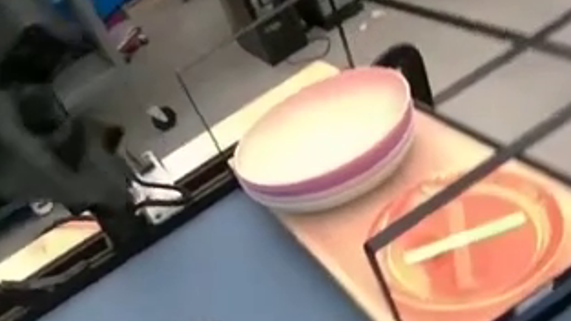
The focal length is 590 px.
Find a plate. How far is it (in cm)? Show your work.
Position in the image: (329, 132)
Endpoints: (242, 181), (408, 89)
Size in pixels = sqrt((408 - 242)^2 + (181 - 89)^2) = 190 px
Actual size ≈ 18.6 cm
Distance = focal length * actual size / size in pixels = 590 * 18.6 / 190 = 57.8 cm
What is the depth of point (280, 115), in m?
0.657
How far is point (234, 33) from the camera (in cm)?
312.6
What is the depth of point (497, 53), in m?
2.182
